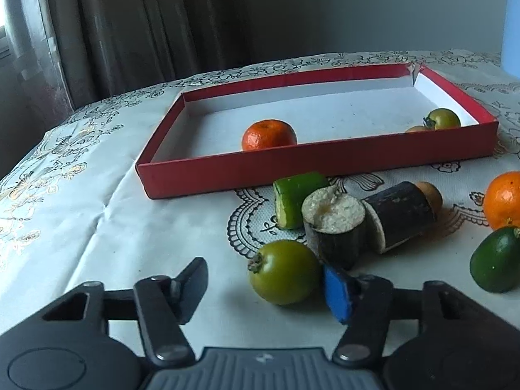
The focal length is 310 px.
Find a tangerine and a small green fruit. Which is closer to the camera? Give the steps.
Tangerine: at (269, 134), depth ≈ 23.9 cm
Small green fruit: at (499, 260), depth ≈ 12.0 cm
Compare the depths: 12.0 < 23.9
Closer: small green fruit
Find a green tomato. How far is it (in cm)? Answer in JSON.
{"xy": [444, 118], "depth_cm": 23.6}
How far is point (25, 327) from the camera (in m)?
0.057
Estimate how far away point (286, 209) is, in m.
0.185
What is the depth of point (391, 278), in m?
0.155
